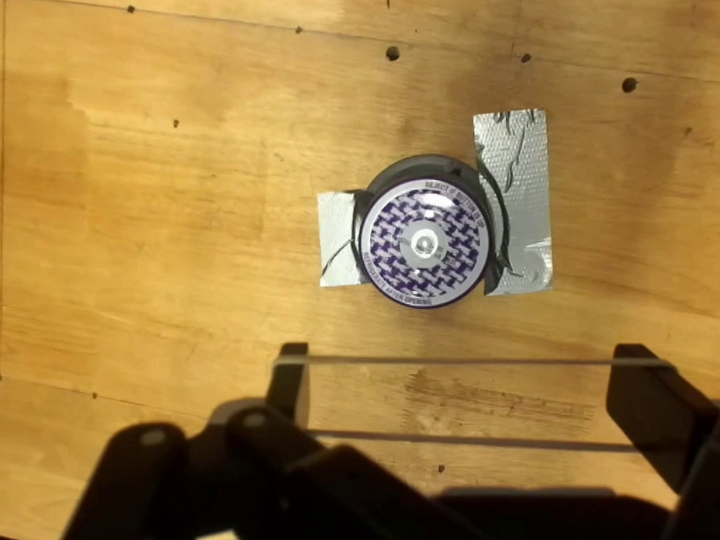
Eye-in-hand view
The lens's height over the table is 16.4 inches.
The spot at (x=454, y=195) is 5.5 inches above the table.
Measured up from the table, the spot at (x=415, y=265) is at 5.4 inches.
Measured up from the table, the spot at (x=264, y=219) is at 0.0 inches.
